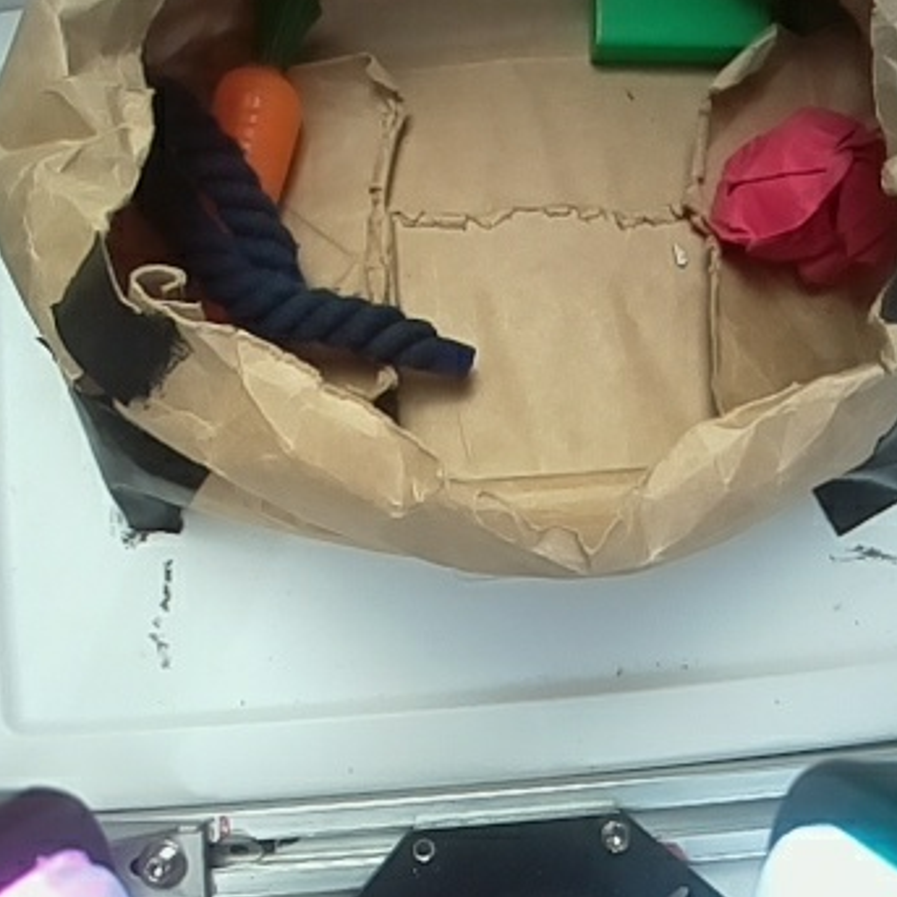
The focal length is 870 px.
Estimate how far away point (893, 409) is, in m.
0.18
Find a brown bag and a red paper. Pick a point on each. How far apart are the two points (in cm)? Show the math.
Brown bag: at (662, 393), depth ~ 28.8 cm
Red paper: at (804, 200), depth ~ 25.4 cm
Offset across the image ~ 6.4 cm
Depth offset = 28.8 - 25.4 = 3.4 cm
Straight-line distance = sqrt(offset across the image**2 + depth offset**2) = sqrt(6.4**2 + 3.4**2) = 7.2 cm
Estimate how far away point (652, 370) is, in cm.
28.9
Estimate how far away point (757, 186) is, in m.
0.27
